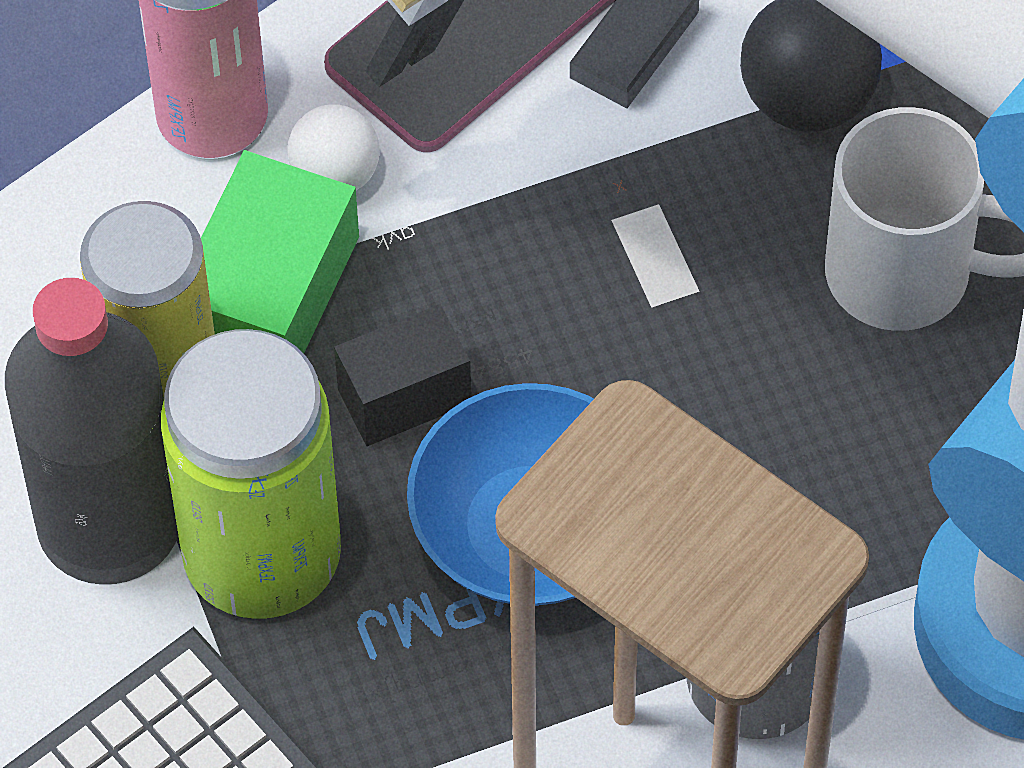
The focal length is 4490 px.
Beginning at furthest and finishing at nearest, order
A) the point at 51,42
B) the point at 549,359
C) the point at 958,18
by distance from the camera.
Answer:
1. the point at 51,42
2. the point at 549,359
3. the point at 958,18

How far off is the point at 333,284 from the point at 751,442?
0.679ft

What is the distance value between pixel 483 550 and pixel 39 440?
0.731ft

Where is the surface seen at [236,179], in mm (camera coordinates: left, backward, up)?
(126, -2052, 93)

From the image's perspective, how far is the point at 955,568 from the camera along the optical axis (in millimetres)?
1964

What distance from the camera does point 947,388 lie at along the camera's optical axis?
2.05 meters

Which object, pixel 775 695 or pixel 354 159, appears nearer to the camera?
pixel 775 695

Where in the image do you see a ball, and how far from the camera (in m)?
(808, 65), 2.062 m

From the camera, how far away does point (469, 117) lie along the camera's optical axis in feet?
6.93

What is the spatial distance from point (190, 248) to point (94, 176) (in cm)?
18.9

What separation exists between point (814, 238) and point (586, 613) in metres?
0.22

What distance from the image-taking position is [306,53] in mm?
2139

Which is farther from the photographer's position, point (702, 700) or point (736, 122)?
point (736, 122)

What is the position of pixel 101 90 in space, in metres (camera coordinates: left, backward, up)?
(0.242, -2.651, 0.173)

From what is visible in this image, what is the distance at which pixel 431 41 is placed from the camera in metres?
1.98

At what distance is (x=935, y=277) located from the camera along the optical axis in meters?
2.02

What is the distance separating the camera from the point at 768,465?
2.03m

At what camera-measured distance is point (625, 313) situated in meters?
2.07
